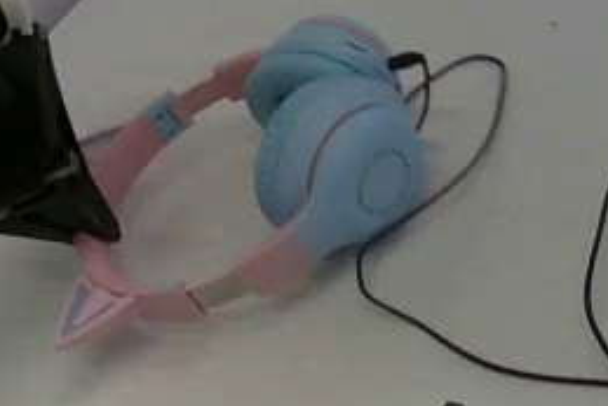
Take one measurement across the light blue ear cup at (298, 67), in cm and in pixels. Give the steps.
Actual size ~ 7.4 cm
Edge pixels: (248, 83), (383, 42)
Size in the image = sqrt((383 - 248)**2 + (83 - 42)**2) = 141 px
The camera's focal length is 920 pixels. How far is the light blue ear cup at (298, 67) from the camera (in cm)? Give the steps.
Depth = focal length * actual size / size in the image = 920 * 7.4 / 141 = 48.3 cm
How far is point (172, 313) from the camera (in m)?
0.48
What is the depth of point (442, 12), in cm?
59.3
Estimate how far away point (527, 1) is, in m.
0.56
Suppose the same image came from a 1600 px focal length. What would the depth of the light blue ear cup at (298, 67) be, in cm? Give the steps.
Depth = focal length * actual size / size in the image = 1600 * 7.4 / 141 = 84.0 cm
